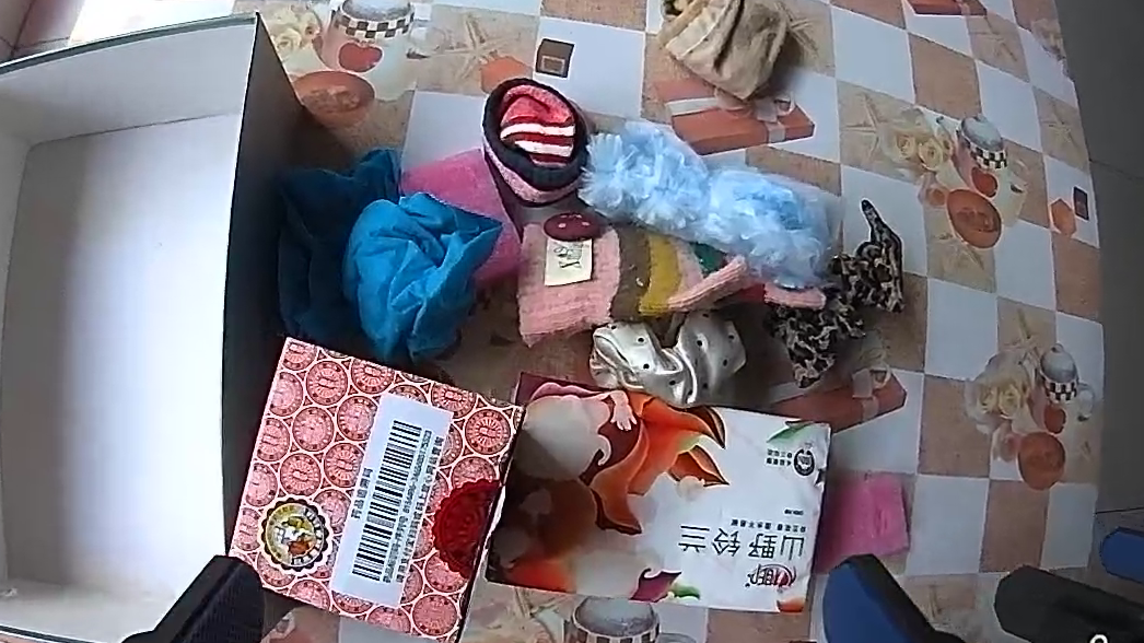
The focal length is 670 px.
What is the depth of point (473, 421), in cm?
19.5
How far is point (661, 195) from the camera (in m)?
0.306
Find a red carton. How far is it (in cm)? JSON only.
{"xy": [373, 495], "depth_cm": 19.0}
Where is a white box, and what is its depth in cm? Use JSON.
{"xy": [88, 323], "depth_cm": 32.2}
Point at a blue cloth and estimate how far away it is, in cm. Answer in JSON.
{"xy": [416, 254], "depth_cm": 27.9}
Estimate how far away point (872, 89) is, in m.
0.383
